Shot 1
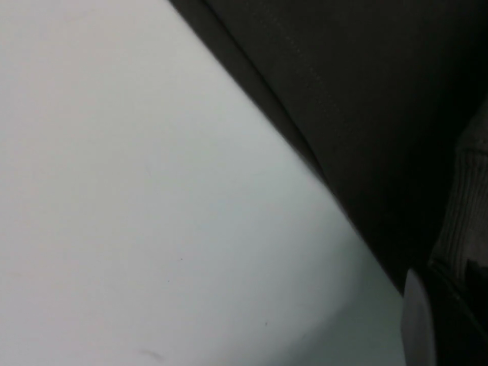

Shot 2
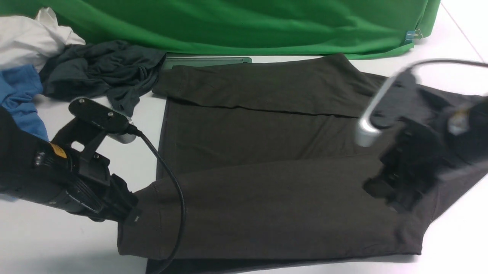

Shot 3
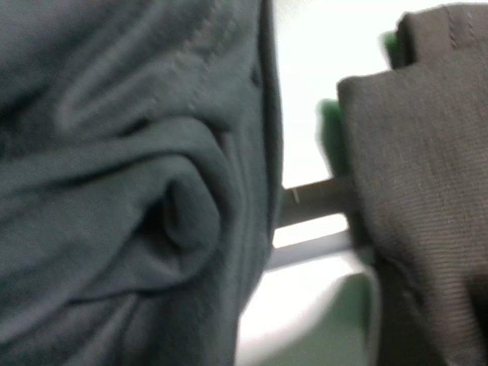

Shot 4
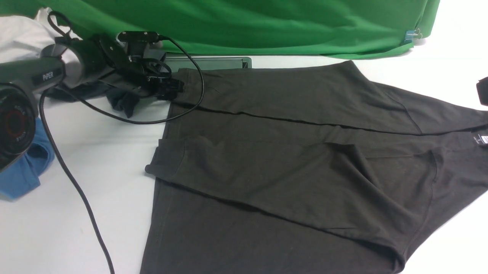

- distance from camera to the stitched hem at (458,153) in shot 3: 0.107 meters
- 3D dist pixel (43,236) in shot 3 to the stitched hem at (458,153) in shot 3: 0.090 meters
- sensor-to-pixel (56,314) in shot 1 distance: 0.221 meters
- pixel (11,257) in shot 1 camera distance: 0.223 meters
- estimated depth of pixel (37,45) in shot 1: 0.225 meters
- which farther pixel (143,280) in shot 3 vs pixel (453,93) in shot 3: pixel (453,93) in shot 3
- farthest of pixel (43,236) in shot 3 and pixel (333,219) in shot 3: pixel (333,219) in shot 3
